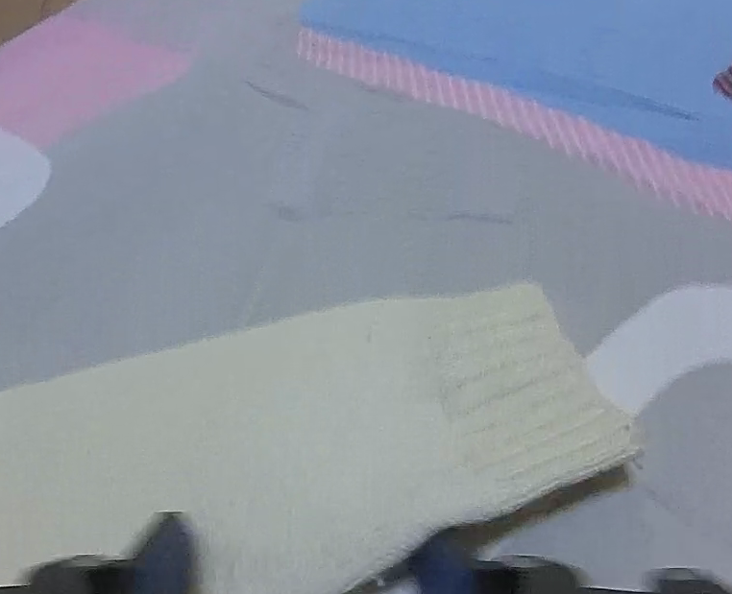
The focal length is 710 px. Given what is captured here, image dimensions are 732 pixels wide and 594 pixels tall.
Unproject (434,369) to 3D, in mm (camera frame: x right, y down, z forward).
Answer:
(18, 19, 186)

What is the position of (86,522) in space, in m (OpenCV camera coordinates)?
(-0.070, 0.057, 0.165)

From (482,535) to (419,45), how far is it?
0.24m

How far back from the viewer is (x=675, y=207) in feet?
0.73

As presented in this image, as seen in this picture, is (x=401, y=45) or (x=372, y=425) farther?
(x=401, y=45)

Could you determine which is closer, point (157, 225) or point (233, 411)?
point (233, 411)

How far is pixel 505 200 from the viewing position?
0.772 ft

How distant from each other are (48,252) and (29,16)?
3.708 feet

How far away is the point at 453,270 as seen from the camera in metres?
0.21

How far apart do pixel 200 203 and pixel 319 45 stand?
4.90 inches

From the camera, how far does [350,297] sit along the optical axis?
0.694 feet

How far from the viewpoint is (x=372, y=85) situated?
0.987 ft

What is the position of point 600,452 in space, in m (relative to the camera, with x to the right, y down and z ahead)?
(0.056, 0.036, 0.159)

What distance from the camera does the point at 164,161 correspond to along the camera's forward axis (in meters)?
0.28

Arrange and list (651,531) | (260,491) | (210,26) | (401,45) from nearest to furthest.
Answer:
(651,531), (260,491), (401,45), (210,26)

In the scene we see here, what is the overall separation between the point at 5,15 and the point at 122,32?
935mm

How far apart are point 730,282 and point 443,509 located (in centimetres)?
11.5

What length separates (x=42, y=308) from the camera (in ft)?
0.75

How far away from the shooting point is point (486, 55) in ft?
1.01

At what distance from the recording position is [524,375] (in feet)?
0.59

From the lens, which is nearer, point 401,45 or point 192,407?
point 192,407

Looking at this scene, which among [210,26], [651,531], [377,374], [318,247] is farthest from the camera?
[210,26]

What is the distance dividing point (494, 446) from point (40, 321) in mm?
155
